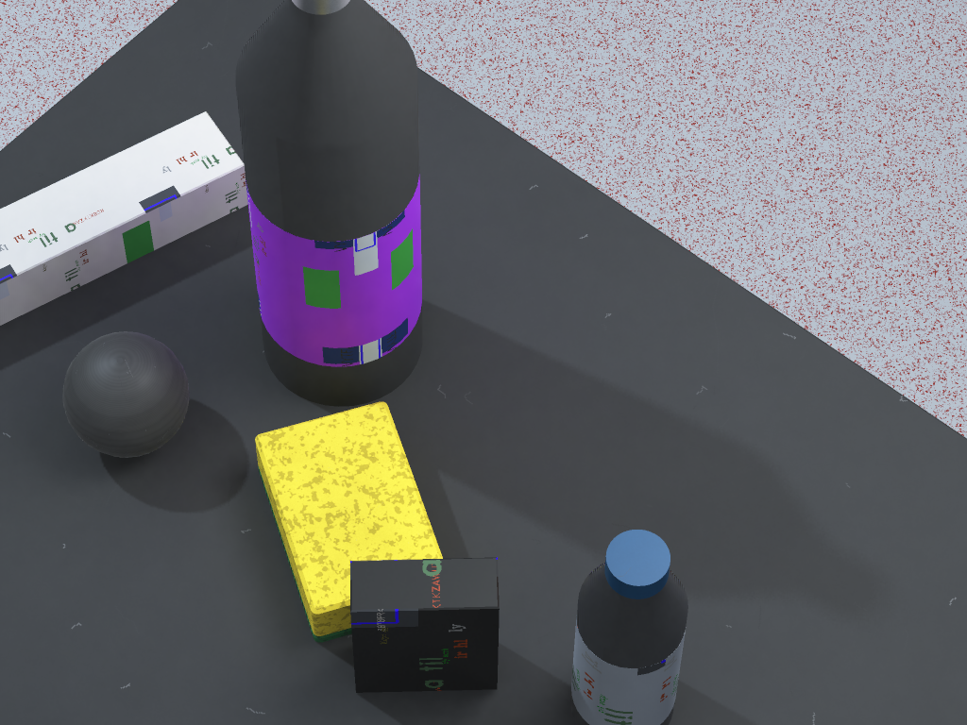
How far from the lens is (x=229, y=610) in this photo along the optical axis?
1.468 metres

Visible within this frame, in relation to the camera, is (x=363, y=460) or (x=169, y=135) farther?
(x=169, y=135)

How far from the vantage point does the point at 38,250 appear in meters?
1.543

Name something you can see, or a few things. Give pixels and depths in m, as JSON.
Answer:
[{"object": "bottle", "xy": [629, 635], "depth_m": 1.331}]

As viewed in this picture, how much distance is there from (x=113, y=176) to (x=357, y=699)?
1.101ft

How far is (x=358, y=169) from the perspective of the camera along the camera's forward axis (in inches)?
53.53

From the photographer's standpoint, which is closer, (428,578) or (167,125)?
(428,578)

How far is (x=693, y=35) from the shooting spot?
8.867 ft

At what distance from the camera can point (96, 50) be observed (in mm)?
2687

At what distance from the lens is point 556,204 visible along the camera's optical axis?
5.282 ft

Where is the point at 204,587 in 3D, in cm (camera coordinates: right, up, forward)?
(-14.5, -11.7, 147.5)

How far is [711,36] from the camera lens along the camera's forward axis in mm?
2702

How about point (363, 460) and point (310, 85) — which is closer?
point (310, 85)

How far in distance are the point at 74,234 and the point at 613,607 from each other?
406 mm

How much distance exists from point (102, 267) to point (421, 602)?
32.2cm

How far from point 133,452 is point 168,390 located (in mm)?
39

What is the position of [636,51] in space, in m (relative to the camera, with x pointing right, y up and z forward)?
(0.146, 0.296, 2.692)

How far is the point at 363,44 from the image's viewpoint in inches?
52.12
